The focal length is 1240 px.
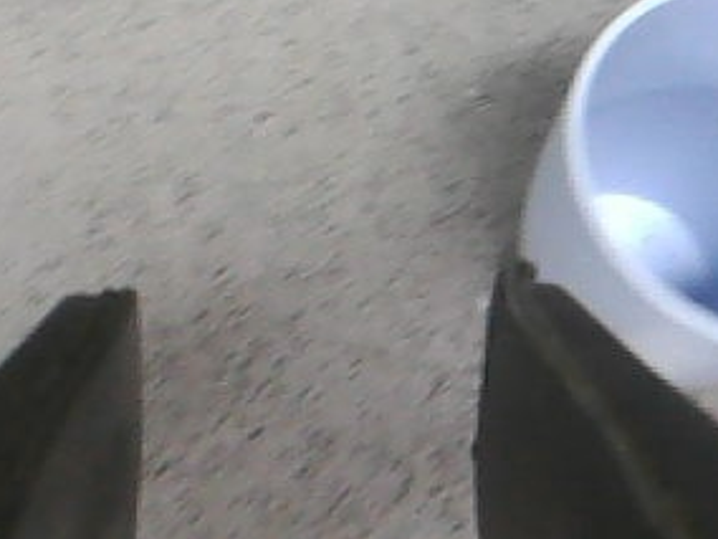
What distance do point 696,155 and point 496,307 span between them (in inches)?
8.43

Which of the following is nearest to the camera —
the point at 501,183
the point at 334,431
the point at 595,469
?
the point at 595,469

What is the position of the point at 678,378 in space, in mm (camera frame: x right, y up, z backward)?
(70, -23, -285)

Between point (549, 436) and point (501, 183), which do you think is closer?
point (549, 436)

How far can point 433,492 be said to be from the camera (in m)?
0.33

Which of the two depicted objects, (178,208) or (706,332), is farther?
(178,208)

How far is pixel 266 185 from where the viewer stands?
343 millimetres

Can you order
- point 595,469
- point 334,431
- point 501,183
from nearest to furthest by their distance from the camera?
point 595,469 → point 334,431 → point 501,183

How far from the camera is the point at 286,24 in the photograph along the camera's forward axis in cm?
35.6

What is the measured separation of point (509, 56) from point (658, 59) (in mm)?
92

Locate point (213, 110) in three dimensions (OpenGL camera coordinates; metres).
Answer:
(-0.041, 0.045, -0.348)

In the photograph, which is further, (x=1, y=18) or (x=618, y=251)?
(x=1, y=18)

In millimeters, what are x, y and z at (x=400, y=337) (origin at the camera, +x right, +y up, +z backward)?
(11, -18, -335)

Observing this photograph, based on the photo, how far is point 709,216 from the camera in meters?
0.33

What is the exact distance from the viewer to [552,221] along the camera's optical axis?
0.26 metres

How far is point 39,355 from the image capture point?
0.10 metres

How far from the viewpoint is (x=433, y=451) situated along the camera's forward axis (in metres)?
0.33

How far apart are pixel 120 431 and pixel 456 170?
248mm

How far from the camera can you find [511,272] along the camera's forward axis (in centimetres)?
12.1

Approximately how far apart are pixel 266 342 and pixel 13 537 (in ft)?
0.82

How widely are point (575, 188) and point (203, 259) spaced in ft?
0.43

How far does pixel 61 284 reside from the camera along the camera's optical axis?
331 millimetres

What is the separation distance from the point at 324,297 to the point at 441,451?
0.161ft
